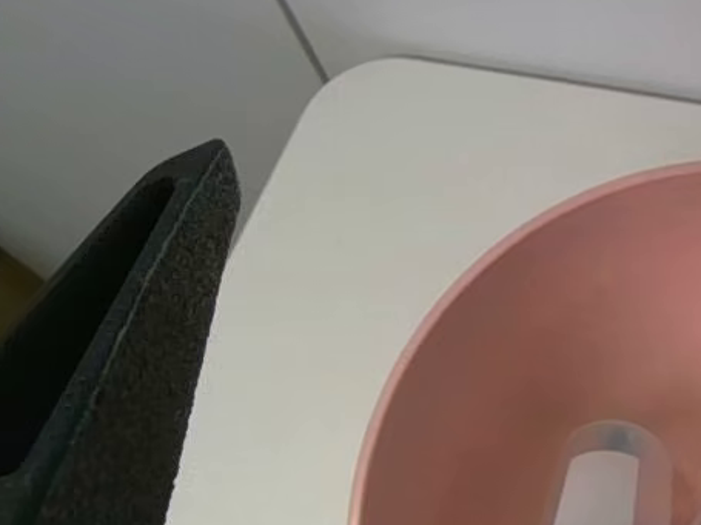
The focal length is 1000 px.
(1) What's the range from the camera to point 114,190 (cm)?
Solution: Point 114,190 sits about 58.6 cm away.
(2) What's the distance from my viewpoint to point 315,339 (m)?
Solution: Approximately 0.317 m.
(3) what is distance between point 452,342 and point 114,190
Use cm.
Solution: Just about 40.3 cm.
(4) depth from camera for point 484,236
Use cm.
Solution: I'd estimate 30.9 cm.
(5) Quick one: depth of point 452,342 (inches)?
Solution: It's 8.5 in away.
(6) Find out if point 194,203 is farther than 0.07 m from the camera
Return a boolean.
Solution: true
